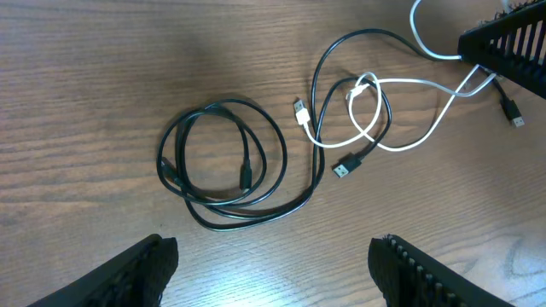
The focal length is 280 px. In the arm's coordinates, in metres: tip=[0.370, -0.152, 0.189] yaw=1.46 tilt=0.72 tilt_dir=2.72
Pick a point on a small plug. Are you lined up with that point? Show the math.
Small plug: pixel (347, 165)
Going straight down, the gripper lands at: (223, 227)
Gap right in the image ≈ 0.137 m
Gap up in the image ≈ 0.071 m
Image right, in the arm's axes = (cos(yaw), sin(yaw)) = (cos(1.46), sin(1.46)) = (0.111, 0.994)
Image up, in the arm's axes = (-sin(yaw), cos(yaw)) = (-0.994, 0.111)
Move = gap right × image right + gap up × image up = 0.137 × (0.111, 0.994) + 0.071 × (-0.994, 0.111) = (-0.055, 0.144) m
Target = tip + move = (0.370, -0.152) + (-0.055, 0.144) = (0.315, -0.008) m
Distance to move = √((-0.055)² + 0.144²) = 0.154 m
Lined up (within 0.02 m)? 0.154 ≥ 0.02, so no
